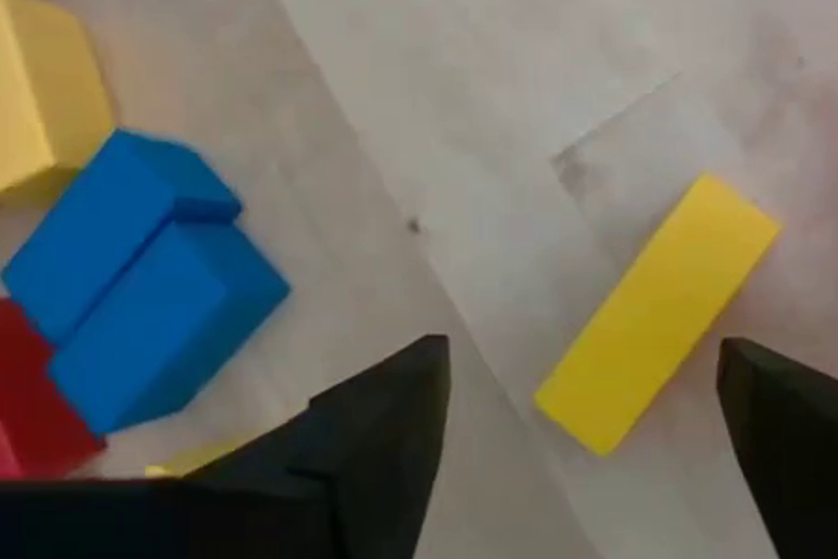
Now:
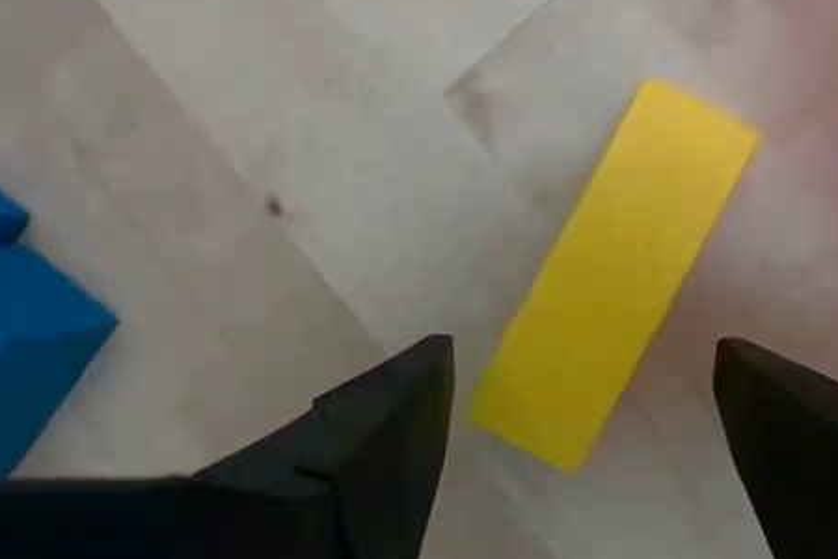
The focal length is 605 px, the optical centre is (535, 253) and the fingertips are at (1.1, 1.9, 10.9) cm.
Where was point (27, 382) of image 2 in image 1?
[231, 323]
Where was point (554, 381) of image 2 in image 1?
[601, 384]
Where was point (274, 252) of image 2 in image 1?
[408, 259]
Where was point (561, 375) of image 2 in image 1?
[607, 381]
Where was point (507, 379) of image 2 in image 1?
[567, 376]
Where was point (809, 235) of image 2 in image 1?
[817, 306]
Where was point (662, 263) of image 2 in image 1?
[695, 311]
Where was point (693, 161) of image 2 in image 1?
[730, 236]
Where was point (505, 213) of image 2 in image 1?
[584, 255]
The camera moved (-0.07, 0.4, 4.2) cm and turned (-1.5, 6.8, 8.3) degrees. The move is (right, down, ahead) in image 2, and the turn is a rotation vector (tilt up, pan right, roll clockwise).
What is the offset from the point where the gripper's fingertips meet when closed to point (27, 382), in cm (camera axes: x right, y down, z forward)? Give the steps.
Same point in image 1: (231, 323)
Lens distortion: small
Corrected for the turn = (231, 323) rotated by (1.5, -6.8, -8.3) degrees = (150, 363)
Shift in x = 150 - 27 = 123 px
Pixels from centre = 150 - 535 = -385 px
Depth = (focal length * move right - pixels from centre * move ahead) / shift = (605 * (-0.07) - (-385) * 4.2) / 123 = (-42.35 - (-1617)) / 123 = 1574.65 / 123 = 12.8 cm
Right of the camera ≈ -10.9 cm
Down from the camera ≈ 2.8 cm
Offset = (right, down, depth) - fingertips = (-10.9, 2.8, 12.8) - (1.1, 1.9, 10.9) = (-12.0, 0.9, 1.9) cm
Between the fingers? no
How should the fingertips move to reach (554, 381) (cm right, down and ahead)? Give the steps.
Same point in image 1: (601, 384)
Lens distortion: small
Corrected for the turn = (601, 384) rotated by (1.5, -6.8, -8.3) degrees = (546, 361)
Shift in y = 361 - 381 = -20 px
Pixels from centre = 361 - 253 = 108 px
Depth = (focal length * move down - pixels from centre * move ahead) / shift = (605 * 0.4 - 108 * 4.2) / (-20) = (242 - 453.6) / (-20) = -211.6 / (-20) = 10.6 cm
Right of the camera = (x - centre x) * depth / focal length = (554 - 535) * 10.6 / 605 = 0.3 cm
Down from the camera = (y - centre y) * depth / focal length = (381 - 253) * 10.6 / 605 = 2.2 cm
Offset = (right, down, depth) - fingertips = (0.3, 2.2, 10.6) - (1.1, 1.9, 10.9) = (-0.8, 0.3, -0.3) cm
Between the fingers? yes
